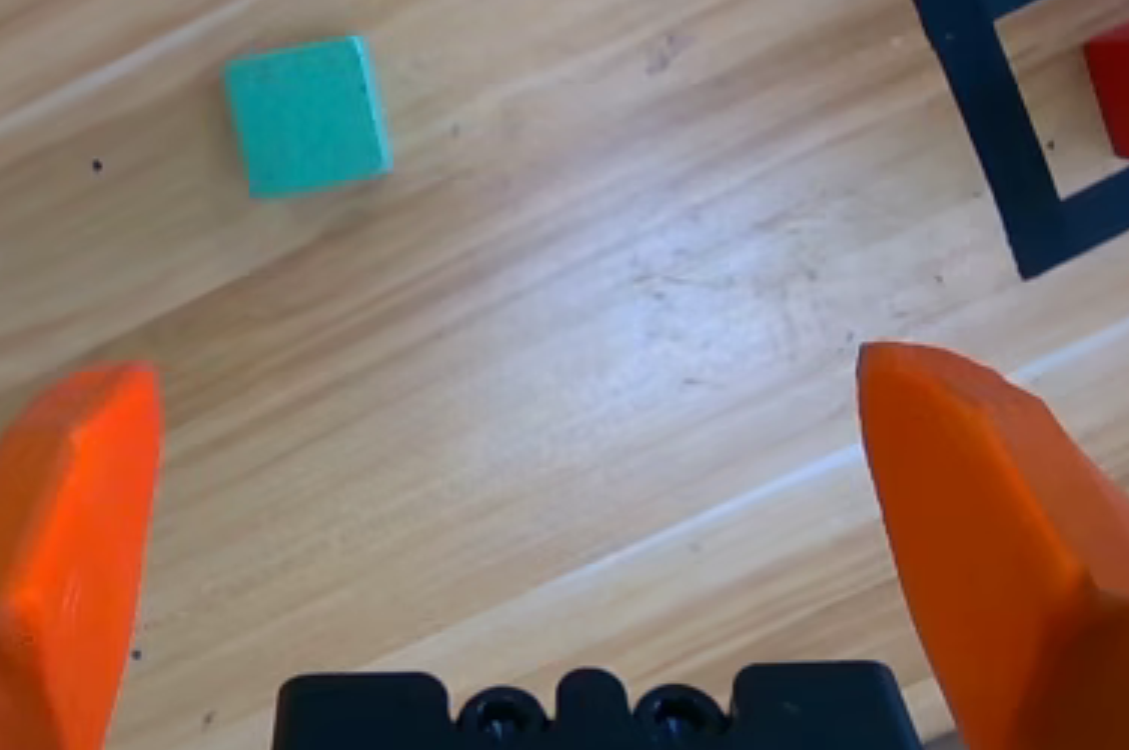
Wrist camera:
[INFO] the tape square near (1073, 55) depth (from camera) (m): 0.37
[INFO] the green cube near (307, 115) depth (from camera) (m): 0.33
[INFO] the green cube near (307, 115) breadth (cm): 4
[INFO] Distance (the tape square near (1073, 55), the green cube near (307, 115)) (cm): 24
